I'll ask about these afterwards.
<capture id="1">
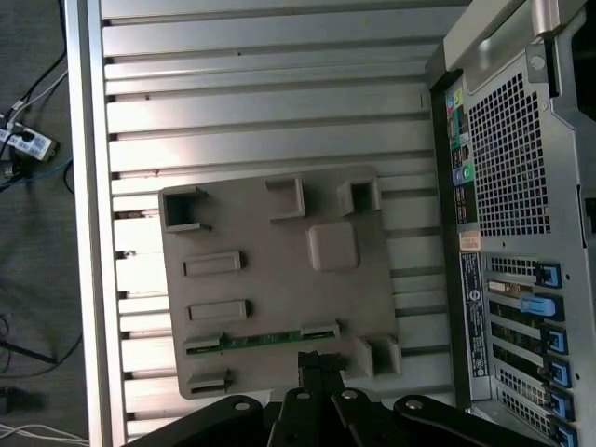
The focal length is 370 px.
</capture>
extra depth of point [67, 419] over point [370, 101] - 0.783 meters
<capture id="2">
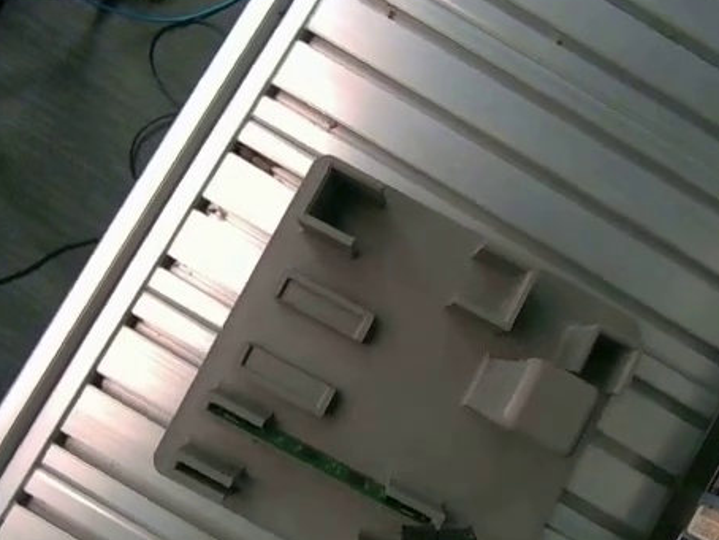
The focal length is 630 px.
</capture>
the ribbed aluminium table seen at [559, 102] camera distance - 0.380 meters
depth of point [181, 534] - 0.358 meters
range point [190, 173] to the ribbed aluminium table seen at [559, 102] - 0.225 meters
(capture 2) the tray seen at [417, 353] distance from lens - 0.358 meters
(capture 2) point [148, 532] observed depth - 0.359 meters
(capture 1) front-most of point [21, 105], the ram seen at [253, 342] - the ram seen at [253, 342]
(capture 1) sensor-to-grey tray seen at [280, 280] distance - 0.360 meters
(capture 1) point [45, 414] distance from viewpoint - 1.157 meters
